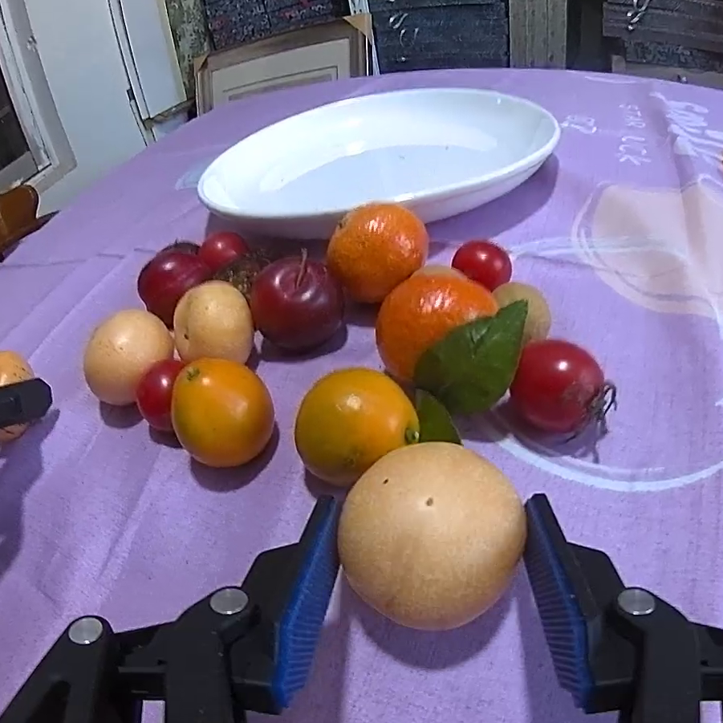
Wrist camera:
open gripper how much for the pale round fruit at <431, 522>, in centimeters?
4.3 centimeters

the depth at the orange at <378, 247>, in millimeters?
Around 202 millimeters.

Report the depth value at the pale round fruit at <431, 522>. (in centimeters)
About 10.1 centimeters from the camera.

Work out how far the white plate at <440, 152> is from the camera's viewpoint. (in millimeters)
348 millimeters, roughly.

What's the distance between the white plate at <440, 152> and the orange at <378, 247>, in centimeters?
They're about 19.1 centimeters apart.

